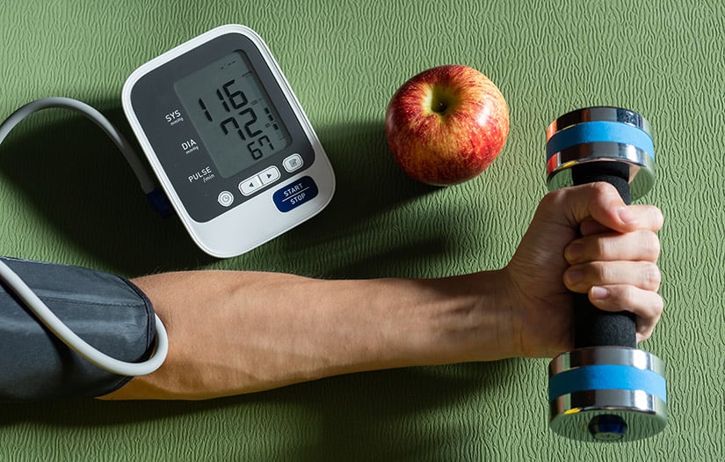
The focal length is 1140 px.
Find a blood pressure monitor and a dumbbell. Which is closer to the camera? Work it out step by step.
Blood pressure monitor: at (228, 141), depth ≈ 76.0 cm
Dumbbell: at (605, 339), depth ≈ 64.7 cm
Compare the depths: 64.7 < 76.0
Answer: dumbbell
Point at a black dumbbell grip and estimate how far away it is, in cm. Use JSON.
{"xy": [583, 309], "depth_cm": 66.5}
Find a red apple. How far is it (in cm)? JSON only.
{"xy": [446, 124], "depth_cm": 71.5}
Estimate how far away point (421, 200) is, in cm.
76.5
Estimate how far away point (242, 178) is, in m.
0.757
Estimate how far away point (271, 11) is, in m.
0.808
